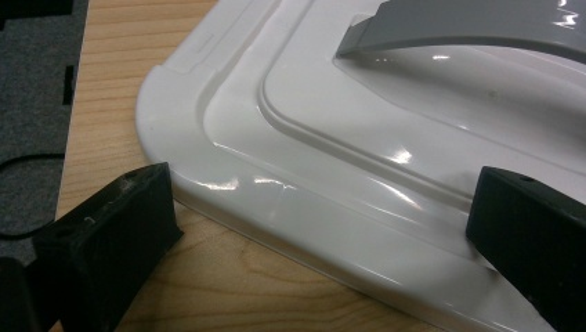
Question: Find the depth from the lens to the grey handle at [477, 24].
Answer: 9.2 cm.

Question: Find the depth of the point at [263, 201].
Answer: 9.5 cm.

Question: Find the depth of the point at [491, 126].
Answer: 12.0 cm.

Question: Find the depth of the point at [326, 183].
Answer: 10.5 cm.

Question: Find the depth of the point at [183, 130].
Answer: 10.3 cm.

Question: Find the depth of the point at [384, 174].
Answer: 10.8 cm.

